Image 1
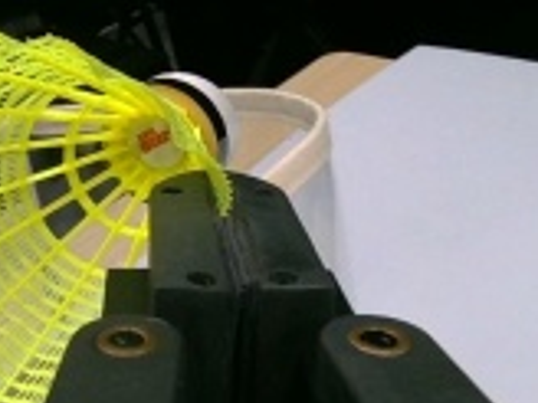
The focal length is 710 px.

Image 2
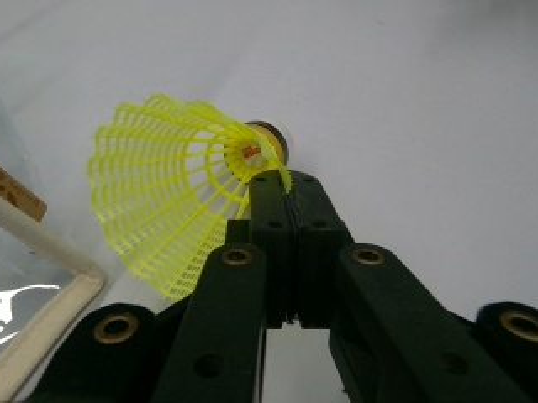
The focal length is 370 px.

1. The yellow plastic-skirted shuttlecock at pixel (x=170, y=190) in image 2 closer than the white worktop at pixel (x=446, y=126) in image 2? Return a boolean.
true
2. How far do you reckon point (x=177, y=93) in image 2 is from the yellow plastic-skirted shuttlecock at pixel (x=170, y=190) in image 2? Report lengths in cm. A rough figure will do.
8
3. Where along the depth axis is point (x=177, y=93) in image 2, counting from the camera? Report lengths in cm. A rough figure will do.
20
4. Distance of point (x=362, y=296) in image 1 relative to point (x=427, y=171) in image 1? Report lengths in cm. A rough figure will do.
14
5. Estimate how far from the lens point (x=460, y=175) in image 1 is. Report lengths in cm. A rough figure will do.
53
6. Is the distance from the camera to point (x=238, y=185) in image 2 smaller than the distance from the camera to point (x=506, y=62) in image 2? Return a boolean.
true
